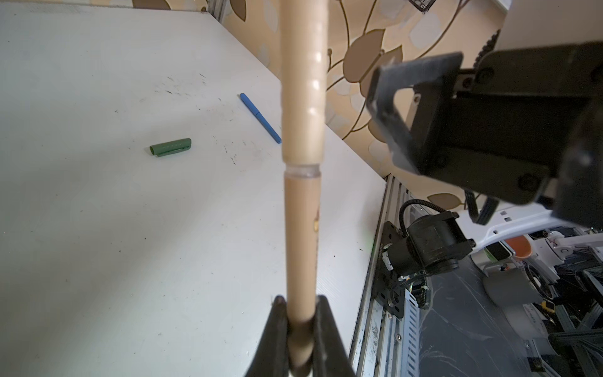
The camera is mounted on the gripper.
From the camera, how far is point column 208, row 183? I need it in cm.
Roughly 32.7 cm.

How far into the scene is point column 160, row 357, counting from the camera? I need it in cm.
Depth: 20.5 cm.

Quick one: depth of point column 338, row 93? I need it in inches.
That's 24.9 in.

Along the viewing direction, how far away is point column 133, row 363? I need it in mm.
About 194 mm from the camera.

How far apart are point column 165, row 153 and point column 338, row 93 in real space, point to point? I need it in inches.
Approximately 19.6 in.

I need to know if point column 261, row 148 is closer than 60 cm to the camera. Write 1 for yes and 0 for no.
1

